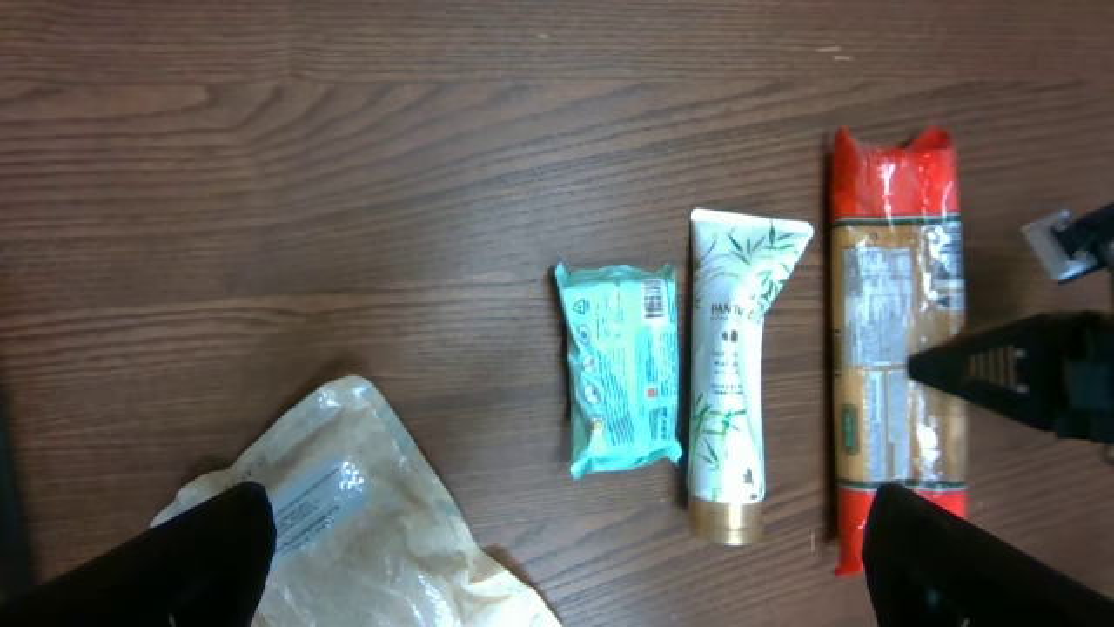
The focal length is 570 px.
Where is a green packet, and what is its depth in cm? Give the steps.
Position in the image: (620, 296)
Endpoints: (569, 371), (678, 364)
Size in the image = √((678 - 569)² + (371 - 364)²) = 109 px
Actual size ≈ 7.0 cm
Distance = focal length × actual size / size in the image = 570 × 7.0 / 109 = 36.6 cm
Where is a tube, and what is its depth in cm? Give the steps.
Position in the image: (749, 246)
Endpoints: (712, 540), (752, 217)
Size in the image = √((752 - 712)² + (540 - 217)²) = 325 px
Actual size ≈ 20.8 cm
Distance = focal length × actual size / size in the image = 570 × 20.8 / 325 = 36.5 cm
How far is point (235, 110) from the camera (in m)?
0.323
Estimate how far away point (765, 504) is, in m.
0.400
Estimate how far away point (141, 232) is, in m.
0.315
